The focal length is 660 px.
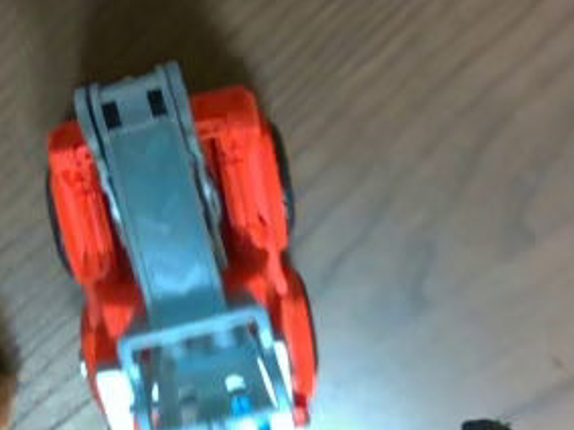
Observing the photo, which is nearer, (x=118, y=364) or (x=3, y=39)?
(x=118, y=364)

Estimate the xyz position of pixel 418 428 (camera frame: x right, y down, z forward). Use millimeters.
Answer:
(41, 69, 225)

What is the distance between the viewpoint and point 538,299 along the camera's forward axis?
0.220 meters

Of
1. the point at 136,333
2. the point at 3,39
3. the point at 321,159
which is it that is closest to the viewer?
the point at 136,333

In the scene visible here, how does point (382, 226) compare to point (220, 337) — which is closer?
point (220, 337)

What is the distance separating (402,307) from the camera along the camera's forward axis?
0.700 feet

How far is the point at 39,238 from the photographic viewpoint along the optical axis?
0.616 ft

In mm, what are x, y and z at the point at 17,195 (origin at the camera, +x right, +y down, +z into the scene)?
(-79, -6, 184)

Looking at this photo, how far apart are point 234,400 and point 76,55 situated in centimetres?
10.8

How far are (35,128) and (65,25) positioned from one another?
0.100ft

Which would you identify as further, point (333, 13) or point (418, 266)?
point (418, 266)

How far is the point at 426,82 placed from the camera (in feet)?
0.649

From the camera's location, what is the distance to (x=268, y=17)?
18.5 centimetres

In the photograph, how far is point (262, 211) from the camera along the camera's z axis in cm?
14.6

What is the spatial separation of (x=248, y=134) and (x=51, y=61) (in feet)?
0.242

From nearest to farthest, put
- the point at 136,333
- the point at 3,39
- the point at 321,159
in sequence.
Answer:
the point at 136,333
the point at 3,39
the point at 321,159

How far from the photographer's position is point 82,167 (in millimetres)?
133

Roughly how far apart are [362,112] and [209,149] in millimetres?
72

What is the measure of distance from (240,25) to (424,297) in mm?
99

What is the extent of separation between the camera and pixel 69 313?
0.195 metres

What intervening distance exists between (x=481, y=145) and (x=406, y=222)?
0.098 feet

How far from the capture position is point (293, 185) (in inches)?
7.79

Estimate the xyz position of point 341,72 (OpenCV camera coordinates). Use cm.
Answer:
(1.4, -4.0, 19.3)
